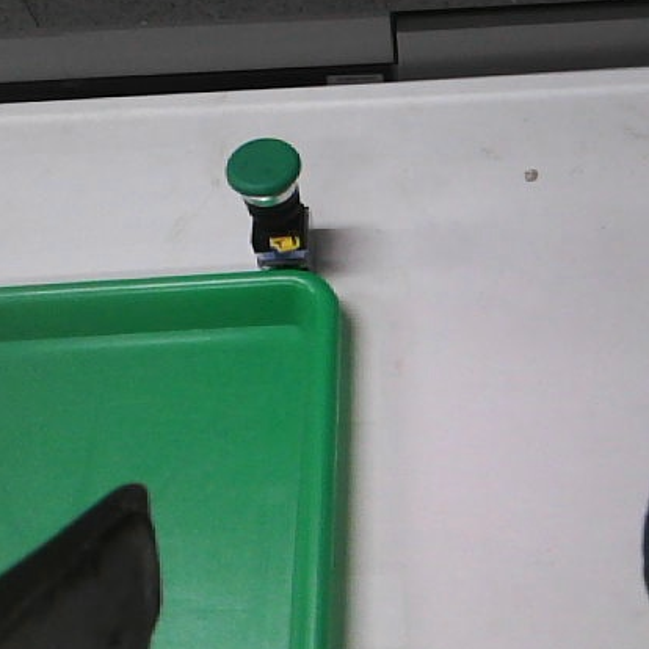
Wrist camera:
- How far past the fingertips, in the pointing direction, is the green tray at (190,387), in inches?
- roughly 10.7 inches
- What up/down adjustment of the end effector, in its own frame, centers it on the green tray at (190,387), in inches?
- 4.1 inches down
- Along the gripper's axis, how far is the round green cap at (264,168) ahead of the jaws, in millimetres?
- roughly 289 millimetres
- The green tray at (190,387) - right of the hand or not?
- no
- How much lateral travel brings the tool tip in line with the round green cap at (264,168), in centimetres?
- 6.9 centimetres left
